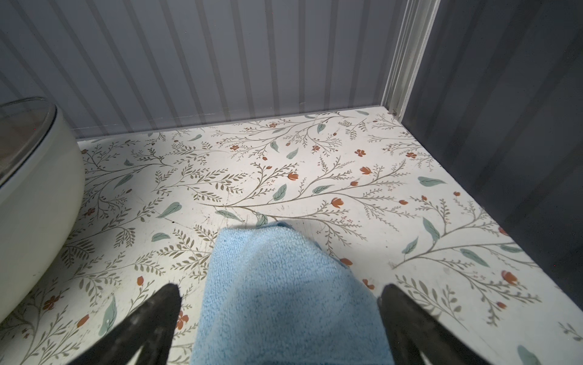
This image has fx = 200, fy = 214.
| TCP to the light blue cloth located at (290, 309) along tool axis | 1.9 centimeters. |
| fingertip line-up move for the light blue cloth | 0.4 centimeters right, then 4.0 centimeters down. |
